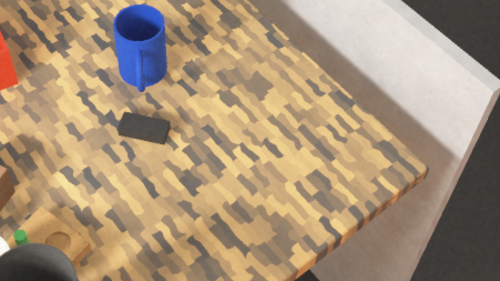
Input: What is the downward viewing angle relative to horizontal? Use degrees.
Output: 57°
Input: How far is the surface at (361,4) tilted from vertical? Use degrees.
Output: 0°
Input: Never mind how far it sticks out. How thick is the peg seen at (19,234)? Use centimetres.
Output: 1.4 centimetres
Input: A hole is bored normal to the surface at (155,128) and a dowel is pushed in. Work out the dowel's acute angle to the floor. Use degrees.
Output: 90°
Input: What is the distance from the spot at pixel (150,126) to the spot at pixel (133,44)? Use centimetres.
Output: 10.8 centimetres
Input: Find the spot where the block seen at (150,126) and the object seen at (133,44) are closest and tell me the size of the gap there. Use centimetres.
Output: 2.9 centimetres
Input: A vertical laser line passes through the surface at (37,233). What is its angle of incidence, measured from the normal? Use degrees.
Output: 0°
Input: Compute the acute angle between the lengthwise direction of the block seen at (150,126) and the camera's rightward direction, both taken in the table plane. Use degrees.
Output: 12°
